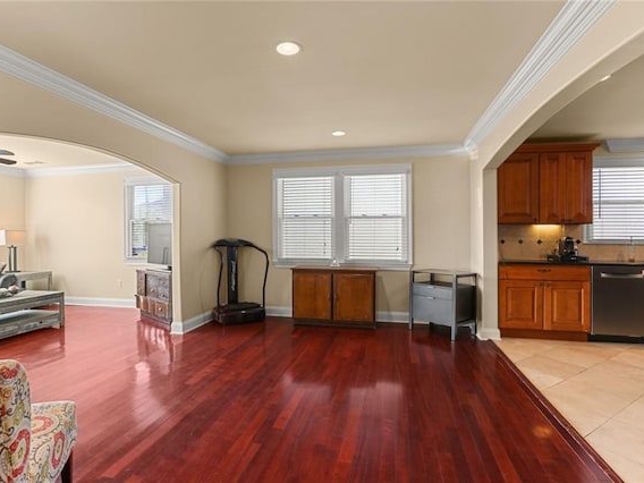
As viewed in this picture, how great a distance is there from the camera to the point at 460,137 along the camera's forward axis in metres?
4.79

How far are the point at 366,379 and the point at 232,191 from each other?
13.1 feet

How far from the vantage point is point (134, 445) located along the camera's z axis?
2214 mm

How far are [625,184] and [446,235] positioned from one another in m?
2.50

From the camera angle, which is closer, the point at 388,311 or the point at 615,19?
the point at 615,19

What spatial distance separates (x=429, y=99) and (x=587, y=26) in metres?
1.47

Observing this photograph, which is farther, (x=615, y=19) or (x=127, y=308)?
(x=127, y=308)

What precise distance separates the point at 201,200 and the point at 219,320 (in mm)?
1847

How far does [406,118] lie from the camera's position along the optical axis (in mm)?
3977

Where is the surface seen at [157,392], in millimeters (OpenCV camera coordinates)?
(-1421, 1302, 2948)

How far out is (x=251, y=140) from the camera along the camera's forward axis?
481 cm

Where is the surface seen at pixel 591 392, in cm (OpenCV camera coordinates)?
(225, 127, 296)

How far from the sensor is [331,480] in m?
1.91

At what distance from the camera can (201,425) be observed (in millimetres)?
2449

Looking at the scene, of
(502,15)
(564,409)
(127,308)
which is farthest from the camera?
(127,308)

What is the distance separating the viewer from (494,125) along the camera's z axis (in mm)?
3841

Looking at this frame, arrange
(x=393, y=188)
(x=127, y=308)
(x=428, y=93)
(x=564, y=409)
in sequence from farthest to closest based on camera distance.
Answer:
(x=127, y=308), (x=393, y=188), (x=428, y=93), (x=564, y=409)

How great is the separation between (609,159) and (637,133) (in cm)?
45

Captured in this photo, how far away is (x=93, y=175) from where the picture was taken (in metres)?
6.67

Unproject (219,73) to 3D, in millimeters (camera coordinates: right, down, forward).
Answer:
(-839, -1374, 2807)

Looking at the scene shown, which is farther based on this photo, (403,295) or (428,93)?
(403,295)

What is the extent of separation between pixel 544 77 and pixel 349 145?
287 cm

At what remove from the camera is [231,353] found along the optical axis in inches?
156
